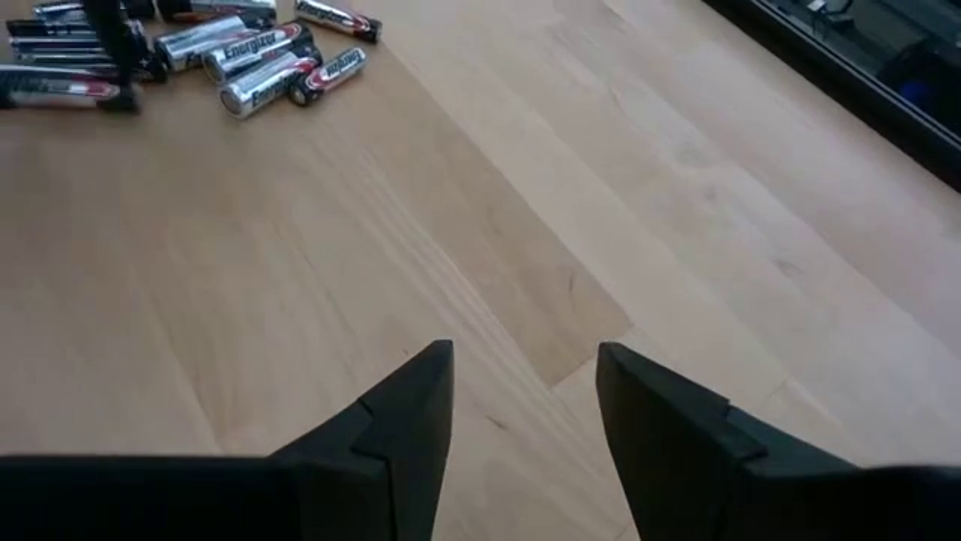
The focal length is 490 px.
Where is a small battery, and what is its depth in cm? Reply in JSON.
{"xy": [231, 59], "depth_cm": 20.3}
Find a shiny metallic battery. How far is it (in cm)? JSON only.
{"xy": [182, 45], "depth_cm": 19.9}
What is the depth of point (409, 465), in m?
0.065
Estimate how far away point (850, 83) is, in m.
0.355
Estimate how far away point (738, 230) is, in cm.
24.3
